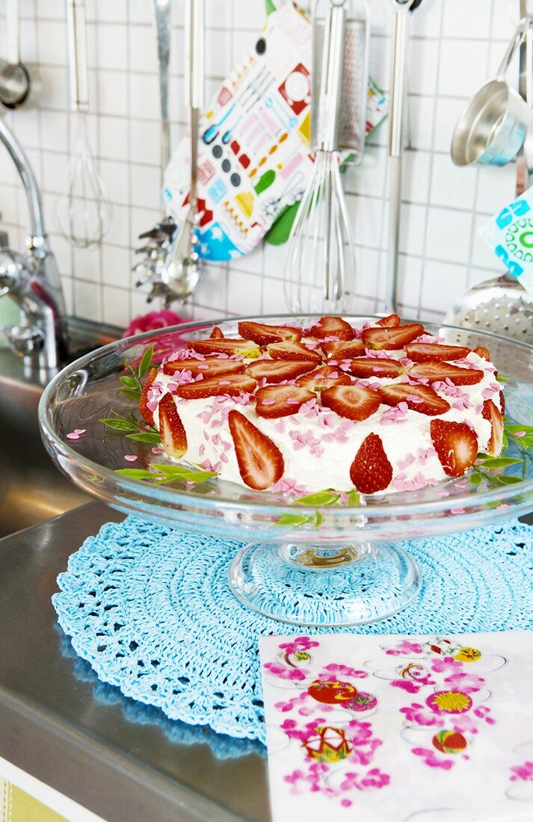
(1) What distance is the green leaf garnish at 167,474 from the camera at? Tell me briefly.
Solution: Depth: 0.901 m.
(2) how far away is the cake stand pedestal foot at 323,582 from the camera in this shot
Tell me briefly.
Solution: 0.967 m.
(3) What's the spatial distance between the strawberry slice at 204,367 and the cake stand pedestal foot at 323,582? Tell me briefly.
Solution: 0.159 m or so.
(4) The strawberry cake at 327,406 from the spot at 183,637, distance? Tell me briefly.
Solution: I get 0.165 m.
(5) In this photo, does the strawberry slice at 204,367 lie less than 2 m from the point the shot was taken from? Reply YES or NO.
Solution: YES
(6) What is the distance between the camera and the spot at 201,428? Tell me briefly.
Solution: It's roughly 0.911 m from the lens.
